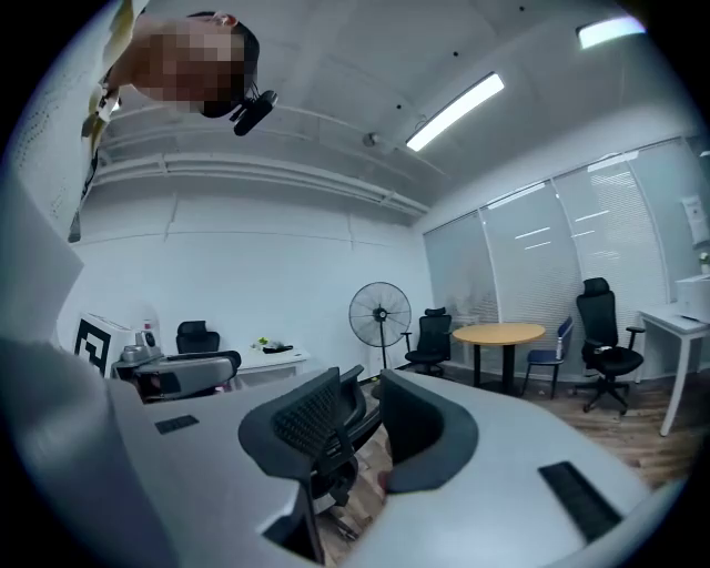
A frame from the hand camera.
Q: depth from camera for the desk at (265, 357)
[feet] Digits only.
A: 5.3
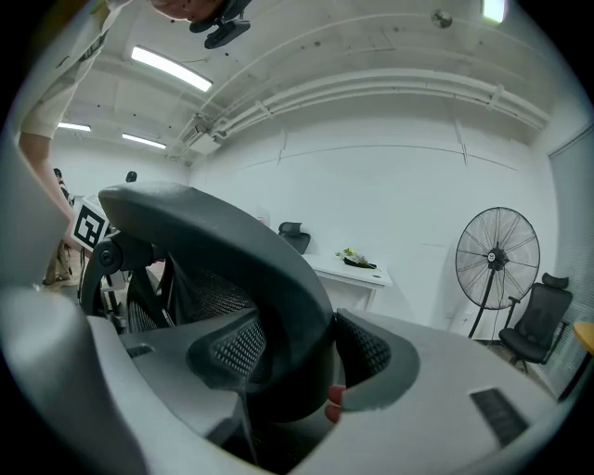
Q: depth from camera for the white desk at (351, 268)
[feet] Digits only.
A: 4.6
